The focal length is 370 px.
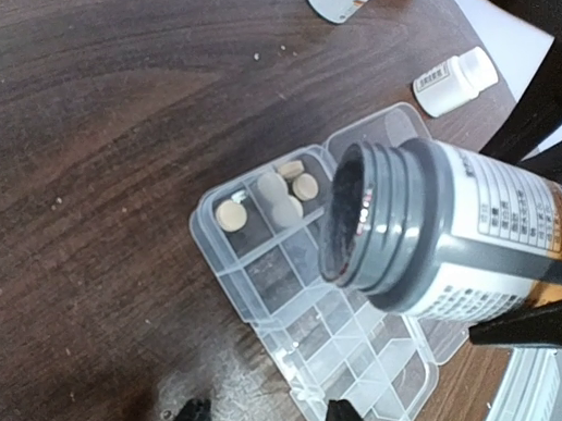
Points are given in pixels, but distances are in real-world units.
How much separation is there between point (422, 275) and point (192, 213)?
83 millimetres

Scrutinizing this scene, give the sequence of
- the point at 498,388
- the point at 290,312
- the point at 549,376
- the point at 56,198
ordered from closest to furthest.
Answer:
the point at 56,198 < the point at 290,312 < the point at 498,388 < the point at 549,376

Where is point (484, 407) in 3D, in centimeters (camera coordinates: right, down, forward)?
(14.4, 13.5, 20.4)

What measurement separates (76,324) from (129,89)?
0.292 feet

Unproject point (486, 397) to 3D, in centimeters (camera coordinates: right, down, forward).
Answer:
(14.6, 12.9, 20.7)

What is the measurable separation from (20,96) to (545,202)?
17.2 cm

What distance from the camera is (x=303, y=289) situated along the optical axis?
0.146m

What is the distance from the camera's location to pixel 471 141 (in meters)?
0.293

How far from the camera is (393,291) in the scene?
91 millimetres

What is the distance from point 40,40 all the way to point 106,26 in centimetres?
2.9

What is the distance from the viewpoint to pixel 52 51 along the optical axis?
0.115m

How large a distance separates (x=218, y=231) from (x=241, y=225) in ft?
0.042

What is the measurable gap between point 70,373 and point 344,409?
0.081 m

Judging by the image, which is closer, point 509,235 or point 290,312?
point 509,235

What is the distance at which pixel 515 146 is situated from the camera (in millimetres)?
100

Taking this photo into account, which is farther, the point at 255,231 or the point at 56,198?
the point at 255,231

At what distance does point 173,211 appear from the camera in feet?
0.416

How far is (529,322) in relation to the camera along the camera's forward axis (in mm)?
79

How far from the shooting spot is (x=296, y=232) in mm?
152

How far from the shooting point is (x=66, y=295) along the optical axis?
9.8 cm

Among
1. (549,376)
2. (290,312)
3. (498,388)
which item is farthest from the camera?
(549,376)

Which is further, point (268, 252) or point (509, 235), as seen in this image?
point (268, 252)

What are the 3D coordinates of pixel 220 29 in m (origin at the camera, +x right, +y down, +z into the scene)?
(-0.029, -0.090, 0.166)
